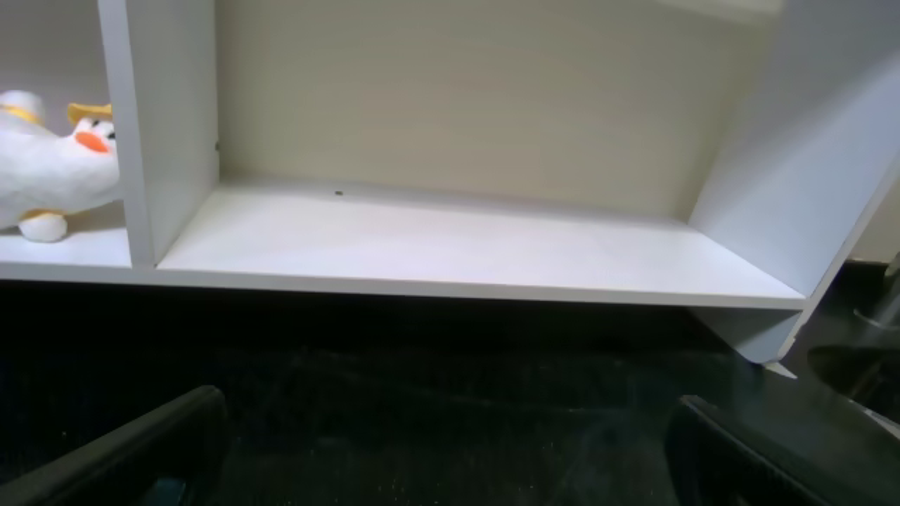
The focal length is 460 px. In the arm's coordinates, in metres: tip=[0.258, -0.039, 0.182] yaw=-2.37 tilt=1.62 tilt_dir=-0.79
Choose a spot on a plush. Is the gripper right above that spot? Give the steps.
Plush: pixel (58, 169)
Spot straight below the gripper: below the picture
Offset right in the picture ≈ -0.248 m
Offset up in the picture ≈ 0.202 m
Picture right, in the arm's axes = (cos(yaw), sin(yaw)) = (cos(-2.37), sin(-2.37)) = (-0.717, -0.697)
Picture up, in the arm's axes = (-sin(yaw), cos(yaw)) = (0.697, -0.717)
Move = offset right × picture right + offset up × picture up = -0.248 × (-0.717, -0.697) + 0.202 × (0.697, -0.717) = (0.319, 0.028) m
Target = tip + move = (0.258, -0.039) + (0.319, 0.028) = (0.577, -0.011) m
Length of the move = √(0.319² + 0.028²) = 0.320 m
Lined up (within 0.02 m)? 0.320 ≥ 0.02, so no
